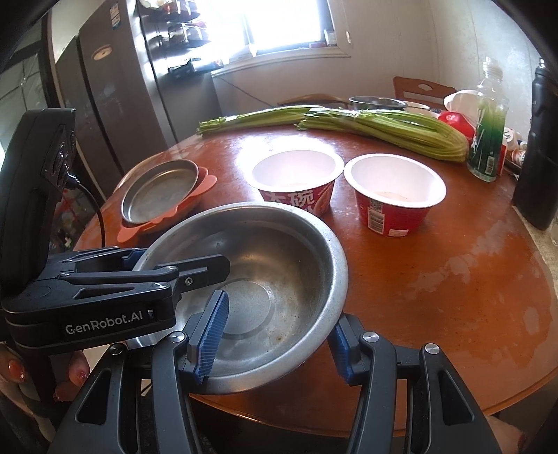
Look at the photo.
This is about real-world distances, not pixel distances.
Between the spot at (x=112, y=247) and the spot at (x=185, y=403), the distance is 14.8 cm.
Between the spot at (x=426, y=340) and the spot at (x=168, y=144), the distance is 114.0 cm.
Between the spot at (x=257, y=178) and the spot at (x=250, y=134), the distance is 37.2 cm.
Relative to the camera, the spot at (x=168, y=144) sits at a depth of 89.2 cm.
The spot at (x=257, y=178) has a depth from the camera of 24.1 cm.
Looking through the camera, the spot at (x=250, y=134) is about 53.9 cm away.
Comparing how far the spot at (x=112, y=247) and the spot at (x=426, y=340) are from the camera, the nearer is the spot at (x=426, y=340).
